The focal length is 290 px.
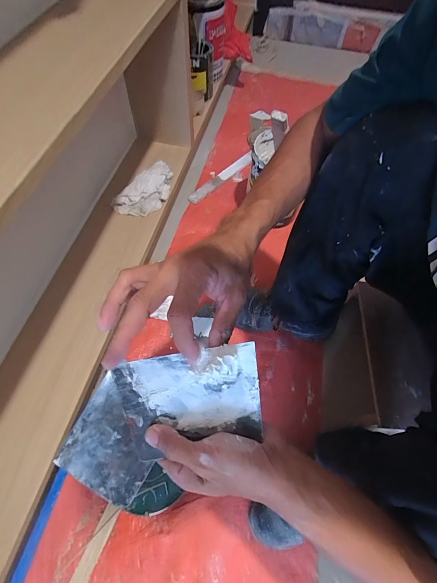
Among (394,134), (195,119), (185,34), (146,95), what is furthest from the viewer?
(195,119)

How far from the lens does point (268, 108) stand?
3.943 ft

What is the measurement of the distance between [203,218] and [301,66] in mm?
1109

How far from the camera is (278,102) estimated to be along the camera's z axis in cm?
124.1

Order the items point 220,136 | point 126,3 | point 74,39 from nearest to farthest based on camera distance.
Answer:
point 74,39, point 126,3, point 220,136

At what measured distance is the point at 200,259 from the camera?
25.1 centimetres

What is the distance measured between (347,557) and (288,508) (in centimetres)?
5.3

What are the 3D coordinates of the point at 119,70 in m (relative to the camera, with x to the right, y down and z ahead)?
(-0.138, -0.305, 0.400)

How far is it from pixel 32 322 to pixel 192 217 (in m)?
0.50

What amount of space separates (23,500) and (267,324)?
1.694ft

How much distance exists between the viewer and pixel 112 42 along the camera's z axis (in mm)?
546

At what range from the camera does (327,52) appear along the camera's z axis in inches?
56.06

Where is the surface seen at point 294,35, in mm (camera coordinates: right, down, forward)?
(386, -1305, 1477)

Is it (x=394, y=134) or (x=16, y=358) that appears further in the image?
(x=16, y=358)

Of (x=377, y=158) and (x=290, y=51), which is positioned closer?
(x=377, y=158)

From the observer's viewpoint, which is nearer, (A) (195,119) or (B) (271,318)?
(B) (271,318)

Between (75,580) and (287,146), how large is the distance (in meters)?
0.73

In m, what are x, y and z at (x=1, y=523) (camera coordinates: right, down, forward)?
(-0.314, 0.336, 0.419)

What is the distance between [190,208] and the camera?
34.59 inches

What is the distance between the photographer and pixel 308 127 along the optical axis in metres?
0.38

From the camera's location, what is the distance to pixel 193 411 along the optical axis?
0.880 ft

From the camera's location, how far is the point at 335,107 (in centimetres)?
32.3

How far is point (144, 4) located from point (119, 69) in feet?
0.93
